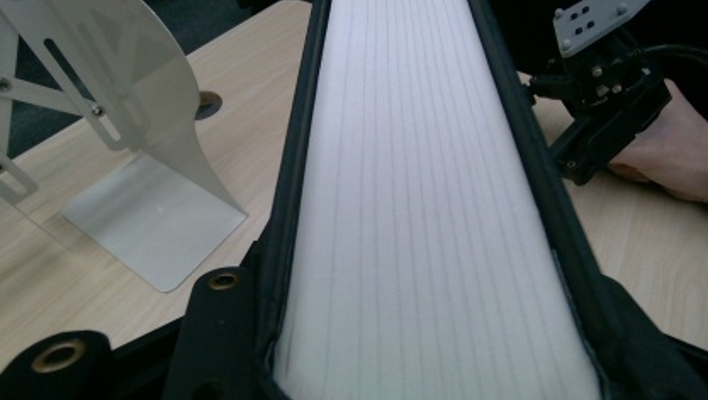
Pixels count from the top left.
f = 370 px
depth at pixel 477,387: 6.0 cm
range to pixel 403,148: 9.2 cm
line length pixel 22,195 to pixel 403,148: 33.0 cm
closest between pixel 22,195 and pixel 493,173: pixel 493,173
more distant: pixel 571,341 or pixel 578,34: pixel 578,34
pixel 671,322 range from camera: 25.1 cm
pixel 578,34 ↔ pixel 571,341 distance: 25.4 cm
